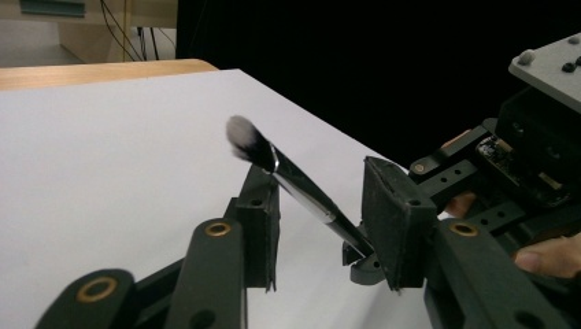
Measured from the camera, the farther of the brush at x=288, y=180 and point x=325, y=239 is point x=325, y=239.
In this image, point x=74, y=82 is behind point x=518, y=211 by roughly 0.253 metres.
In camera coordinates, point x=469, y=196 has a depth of 0.180 metres.
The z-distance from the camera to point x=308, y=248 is 0.274 metres.
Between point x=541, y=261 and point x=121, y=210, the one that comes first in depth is point x=541, y=261.
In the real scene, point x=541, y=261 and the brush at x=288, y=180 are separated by 0.139 metres, point to point.
